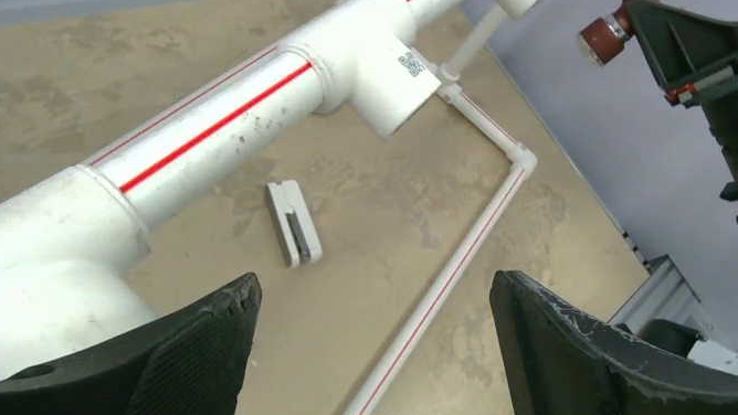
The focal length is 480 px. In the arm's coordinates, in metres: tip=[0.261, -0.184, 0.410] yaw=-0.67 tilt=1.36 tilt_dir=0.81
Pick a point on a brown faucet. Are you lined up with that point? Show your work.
Brown faucet: pixel (605, 35)
Spot straight below the gripper: (234, 410)
Offset right in the image ≈ 0.217 m
Offset up in the image ≈ 0.274 m
Image right, in the arm's axes = (cos(yaw), sin(yaw)) = (cos(-0.67), sin(-0.67)) = (0.784, -0.621)
Image up, in the arm's axes = (-sin(yaw), cos(yaw)) = (0.621, 0.784)
Move = offset right × image right + offset up × image up = 0.217 × (0.784, -0.621) + 0.274 × (0.621, 0.784) = (0.340, 0.080) m
New position = tip + move = (0.261, -0.184) + (0.340, 0.080) = (0.601, -0.104) m
Length of the move = √(0.340² + 0.080²) = 0.349 m
Lined up (within 0.02 m)? 0.349 ≥ 0.02, so no
